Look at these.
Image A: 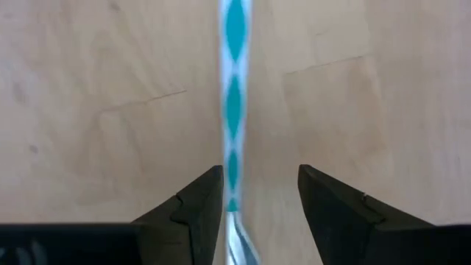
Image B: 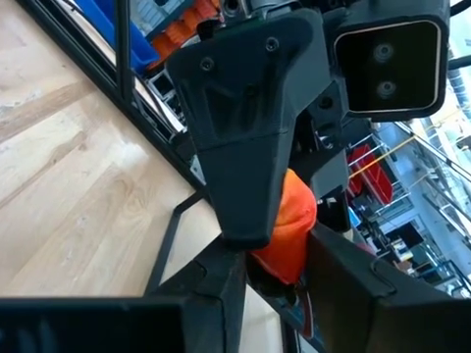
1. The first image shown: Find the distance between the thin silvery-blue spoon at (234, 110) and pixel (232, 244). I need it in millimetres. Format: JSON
{"result_mm": 73}
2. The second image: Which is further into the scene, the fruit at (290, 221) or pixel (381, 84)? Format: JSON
{"result": "pixel (381, 84)"}
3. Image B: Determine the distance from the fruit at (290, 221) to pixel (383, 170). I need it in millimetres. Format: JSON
{"result_mm": 5580}
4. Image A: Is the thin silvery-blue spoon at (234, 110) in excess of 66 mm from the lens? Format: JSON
{"result": true}
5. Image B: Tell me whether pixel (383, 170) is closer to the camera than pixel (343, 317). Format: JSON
{"result": false}
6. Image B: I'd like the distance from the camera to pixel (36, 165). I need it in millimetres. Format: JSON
{"result_mm": 345}
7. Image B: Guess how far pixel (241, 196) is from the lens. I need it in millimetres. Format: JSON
{"result_mm": 94}
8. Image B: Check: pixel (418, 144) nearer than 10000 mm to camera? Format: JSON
{"result": true}
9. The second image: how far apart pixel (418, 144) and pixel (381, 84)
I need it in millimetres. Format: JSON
{"result_mm": 5756}
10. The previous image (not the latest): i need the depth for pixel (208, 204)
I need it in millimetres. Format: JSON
{"result_mm": 75}
